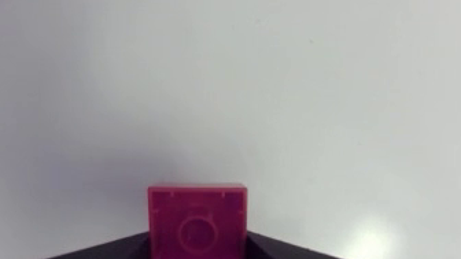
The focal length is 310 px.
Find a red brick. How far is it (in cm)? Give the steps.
Pixel: (199, 230)
Opposite edges: (148, 233), (246, 233)
Size in the image = 246 - 148 = 98 px
True size ~ 3.1 cm
Depth = focal length * true size / size in the image = 310 * 3.1 / 98 = 9.8 cm
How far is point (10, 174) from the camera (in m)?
0.166
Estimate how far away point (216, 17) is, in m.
0.168
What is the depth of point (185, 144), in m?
0.162
